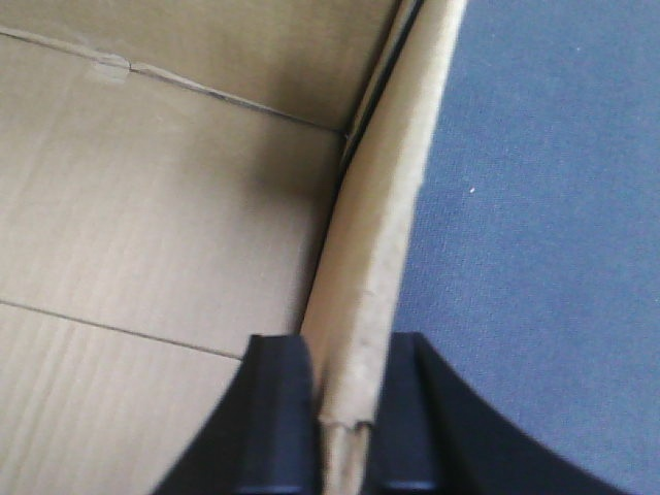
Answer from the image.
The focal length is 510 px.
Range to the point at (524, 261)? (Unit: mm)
337

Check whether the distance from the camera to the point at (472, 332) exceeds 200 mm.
yes

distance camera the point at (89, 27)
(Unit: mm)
273

